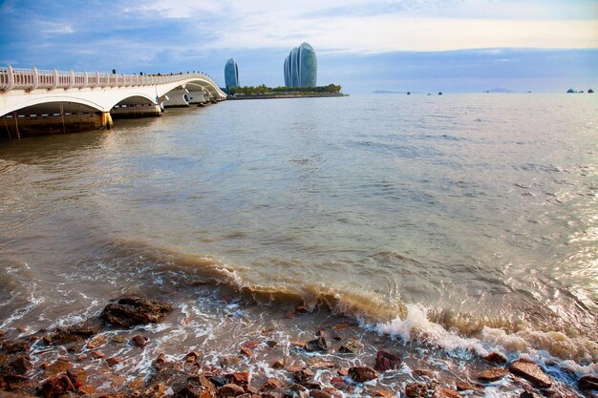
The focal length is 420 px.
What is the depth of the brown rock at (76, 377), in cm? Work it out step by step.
Opposite edges: (66, 374), (86, 374)
True span ~ 26.0 cm
Apparent span = 86 - 66 = 20 px
Distance from the camera = focal length * true span / apparent span = 420 * 26.0 / 20 = 546.0 cm
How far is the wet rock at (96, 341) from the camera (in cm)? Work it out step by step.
Opposite edges: (88, 349), (104, 335)
True span ~ 32.2 cm
Apparent span = sqrt((104 - 88)**2 + (349 - 335)**2) = 21 px
Distance from the camera = focal length * true span / apparent span = 420 * 32.2 / 21 = 644.0 cm
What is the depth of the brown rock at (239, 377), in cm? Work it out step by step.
Opposite edges: (225, 378), (250, 378)
True span ~ 32.7 cm
Apparent span = 250 - 225 = 25 px
Distance from the camera = focal length * true span / apparent span = 420 * 32.7 / 25 = 549.4 cm
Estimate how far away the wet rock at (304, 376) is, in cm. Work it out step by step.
Opposite edges: (293, 378), (312, 372)
True span ~ 27.1 cm
Apparent span = sqrt((312 - 293)**2 + (378 - 372)**2) = 20 px
Distance from the camera = focal length * true span / apparent span = 420 * 27.1 / 20 = 569.1 cm
